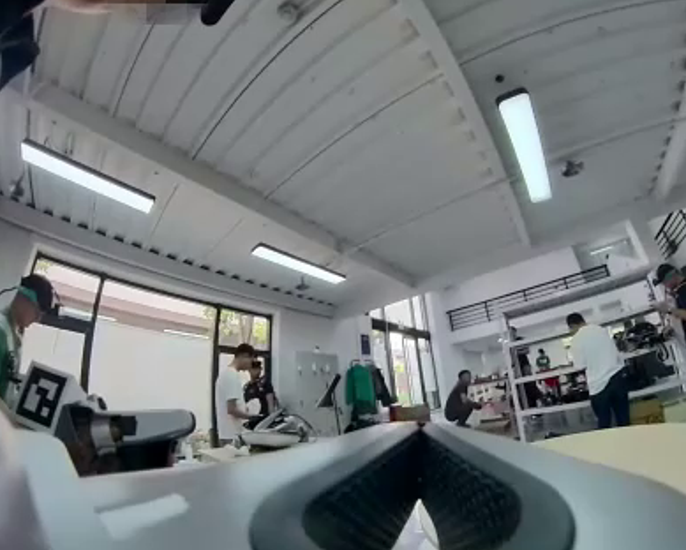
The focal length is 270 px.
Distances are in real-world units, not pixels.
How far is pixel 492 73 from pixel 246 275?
12.700 feet

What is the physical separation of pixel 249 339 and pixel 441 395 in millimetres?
4291

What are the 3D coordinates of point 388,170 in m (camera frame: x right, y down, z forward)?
(0.363, -0.915, 2.224)

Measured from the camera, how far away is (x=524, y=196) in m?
2.359

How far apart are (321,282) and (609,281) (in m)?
4.003

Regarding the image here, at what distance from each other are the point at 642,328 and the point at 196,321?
5568 mm

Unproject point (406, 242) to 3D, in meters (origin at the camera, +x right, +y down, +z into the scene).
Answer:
(0.784, -0.421, 3.285)

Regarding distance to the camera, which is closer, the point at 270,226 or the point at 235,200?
the point at 235,200

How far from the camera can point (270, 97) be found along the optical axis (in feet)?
5.473

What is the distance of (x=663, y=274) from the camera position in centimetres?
129.8

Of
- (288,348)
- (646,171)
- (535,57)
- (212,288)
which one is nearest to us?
(535,57)

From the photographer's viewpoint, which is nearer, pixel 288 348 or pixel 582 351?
pixel 582 351

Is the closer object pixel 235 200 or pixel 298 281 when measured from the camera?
pixel 235 200

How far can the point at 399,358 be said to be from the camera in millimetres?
5670

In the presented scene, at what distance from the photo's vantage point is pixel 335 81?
1.553m

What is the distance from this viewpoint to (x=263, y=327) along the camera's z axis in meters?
4.635

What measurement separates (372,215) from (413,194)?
1.667 ft

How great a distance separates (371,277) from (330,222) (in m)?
1.544

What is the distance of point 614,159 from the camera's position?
1.639 metres

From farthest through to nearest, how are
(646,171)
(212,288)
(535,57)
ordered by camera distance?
(212,288), (646,171), (535,57)

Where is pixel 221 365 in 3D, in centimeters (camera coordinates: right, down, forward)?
(-185.6, 129.9, 390.1)

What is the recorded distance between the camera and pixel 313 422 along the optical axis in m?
3.742

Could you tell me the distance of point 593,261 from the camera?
5.050 m
